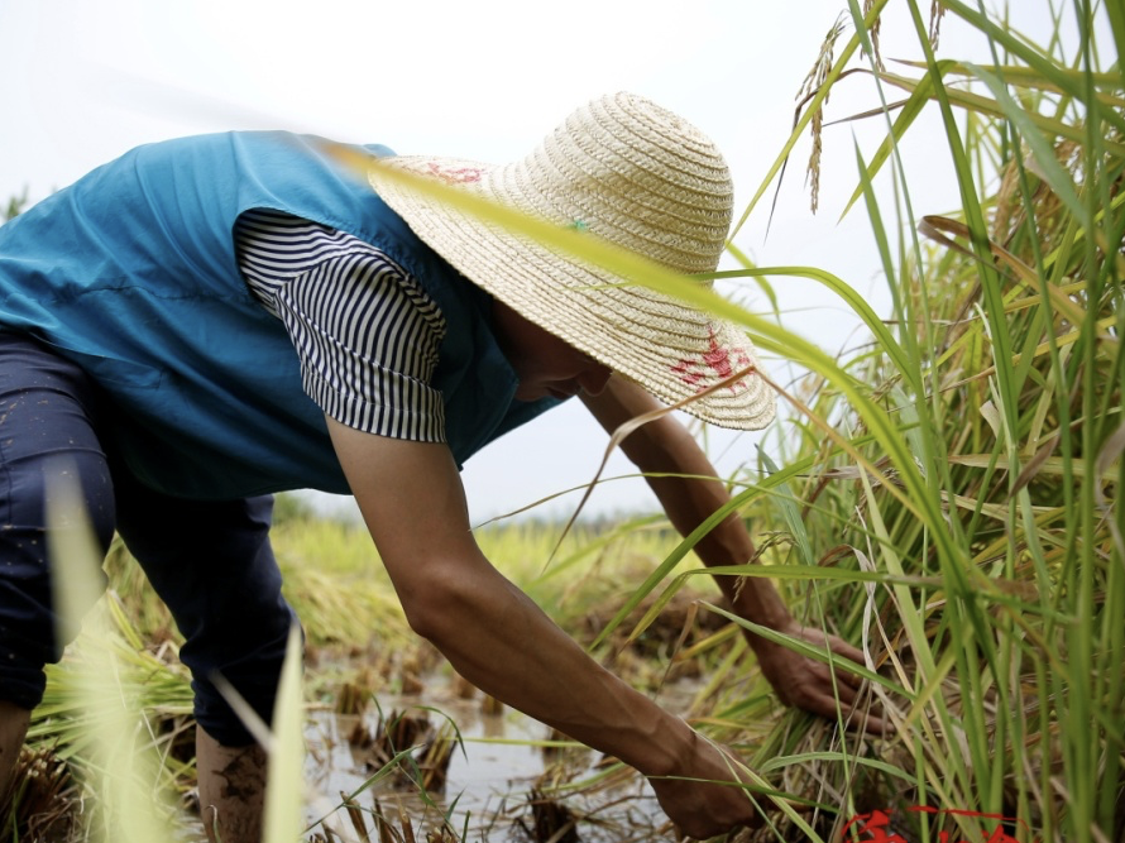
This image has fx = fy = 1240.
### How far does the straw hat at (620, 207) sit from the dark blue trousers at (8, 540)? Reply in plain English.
About 65 centimetres.

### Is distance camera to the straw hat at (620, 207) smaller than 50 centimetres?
No

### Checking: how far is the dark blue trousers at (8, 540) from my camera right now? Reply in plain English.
About 113 centimetres from the camera.

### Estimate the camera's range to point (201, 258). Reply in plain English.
It's 129 centimetres away.

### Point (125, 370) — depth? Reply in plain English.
I'd estimate 132 centimetres.

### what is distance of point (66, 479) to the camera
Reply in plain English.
118 centimetres or so.

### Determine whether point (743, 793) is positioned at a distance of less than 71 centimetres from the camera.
No

